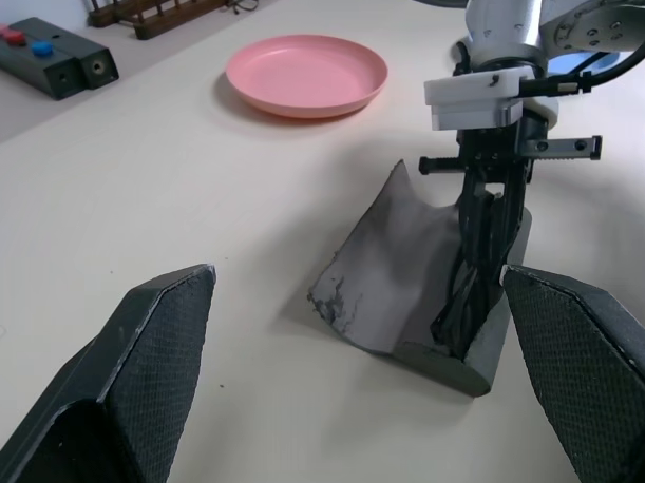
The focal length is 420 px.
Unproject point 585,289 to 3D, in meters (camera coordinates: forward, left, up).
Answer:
(0.078, -0.050, -0.009)

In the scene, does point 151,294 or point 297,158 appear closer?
point 151,294

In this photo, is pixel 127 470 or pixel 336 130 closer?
pixel 127 470

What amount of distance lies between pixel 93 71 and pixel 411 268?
46.2 cm

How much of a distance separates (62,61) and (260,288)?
1.330ft

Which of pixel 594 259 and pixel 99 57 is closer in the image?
pixel 594 259

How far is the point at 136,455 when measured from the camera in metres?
0.062

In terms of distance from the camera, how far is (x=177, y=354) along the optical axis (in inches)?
3.05

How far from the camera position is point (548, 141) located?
243 mm

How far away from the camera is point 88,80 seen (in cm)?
50.3

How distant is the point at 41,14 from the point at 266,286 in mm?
633

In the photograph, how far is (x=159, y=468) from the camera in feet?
0.223

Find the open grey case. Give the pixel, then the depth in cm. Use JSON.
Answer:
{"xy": [414, 288], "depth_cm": 29.5}

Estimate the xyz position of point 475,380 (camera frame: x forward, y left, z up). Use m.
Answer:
(0.235, -0.087, -0.079)

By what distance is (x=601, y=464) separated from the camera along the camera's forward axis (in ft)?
0.218

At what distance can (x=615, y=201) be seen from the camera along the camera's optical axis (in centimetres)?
36.6

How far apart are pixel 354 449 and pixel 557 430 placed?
0.540 feet

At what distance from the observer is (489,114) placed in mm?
222
